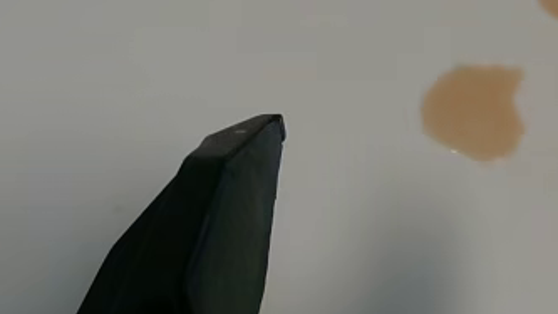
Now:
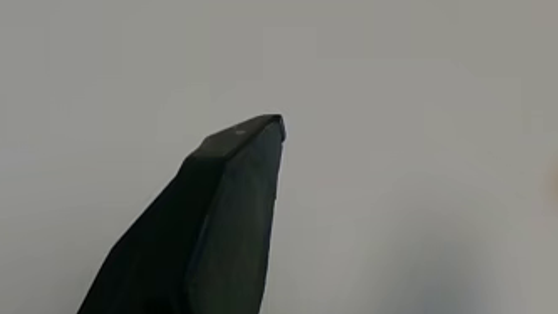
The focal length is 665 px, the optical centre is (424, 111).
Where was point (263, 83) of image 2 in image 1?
[112, 11]
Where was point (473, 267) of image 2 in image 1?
[350, 191]
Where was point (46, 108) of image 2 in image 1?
out of view
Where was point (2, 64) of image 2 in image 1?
out of view
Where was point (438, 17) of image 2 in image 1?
out of view
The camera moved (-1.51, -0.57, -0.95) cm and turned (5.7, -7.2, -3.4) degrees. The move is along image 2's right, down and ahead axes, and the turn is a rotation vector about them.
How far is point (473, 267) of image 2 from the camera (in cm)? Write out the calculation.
Match in image 1: (350, 191)
Lens distortion: small
Corrected for the turn = (350, 191) rotated by (-5.7, 7.2, 3.4) degrees = (427, 256)
Disparity in x = 427 - 473 = -46 px
Pixels from centre = 427 - 424 = 3 px
Depth = (focal length * move right - pixels from centre * move ahead) / disparity = (665 * (-1.51) - 3 * (-0.95)) / (-46) = (-1004.15 - (-2.85)) / (-46) = -1001.3 / (-46) = 21.8 cm
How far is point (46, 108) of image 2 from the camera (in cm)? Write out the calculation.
Match in image 1: out of view, so can't triangulate
Depth by eye: about 22.4 cm
